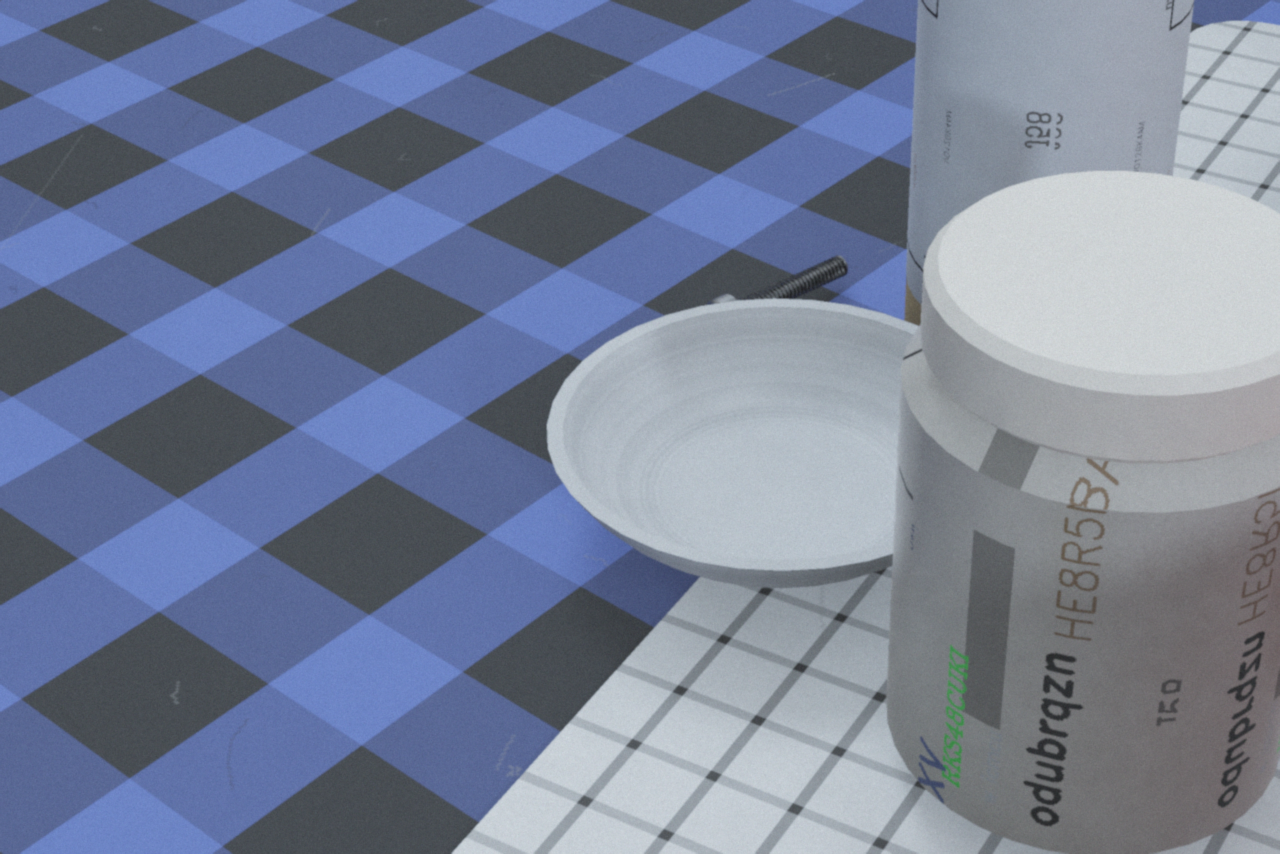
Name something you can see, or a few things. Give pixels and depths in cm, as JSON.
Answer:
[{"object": "jar", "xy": [1092, 514], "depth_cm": 31.9}]

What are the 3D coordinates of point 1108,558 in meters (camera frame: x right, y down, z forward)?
(0.066, 0.019, 0.322)

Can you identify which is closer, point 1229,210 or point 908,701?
point 1229,210

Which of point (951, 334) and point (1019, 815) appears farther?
point (1019, 815)

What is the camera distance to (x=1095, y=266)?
0.332 m

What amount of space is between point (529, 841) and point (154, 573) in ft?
0.339

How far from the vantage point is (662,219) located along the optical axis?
53.3 centimetres

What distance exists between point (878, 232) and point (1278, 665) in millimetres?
200

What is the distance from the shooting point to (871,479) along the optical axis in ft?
1.446

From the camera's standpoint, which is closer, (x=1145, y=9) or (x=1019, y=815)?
(x=1019, y=815)

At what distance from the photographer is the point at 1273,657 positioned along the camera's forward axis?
34.4 centimetres

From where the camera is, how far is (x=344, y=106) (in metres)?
0.583

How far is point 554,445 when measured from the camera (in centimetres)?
42.6

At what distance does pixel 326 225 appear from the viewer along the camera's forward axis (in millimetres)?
535

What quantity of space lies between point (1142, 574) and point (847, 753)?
0.261 ft

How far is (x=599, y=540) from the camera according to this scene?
43.6 cm

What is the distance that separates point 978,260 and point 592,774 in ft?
0.368

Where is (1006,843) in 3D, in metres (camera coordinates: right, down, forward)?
(0.059, 0.067, 0.368)
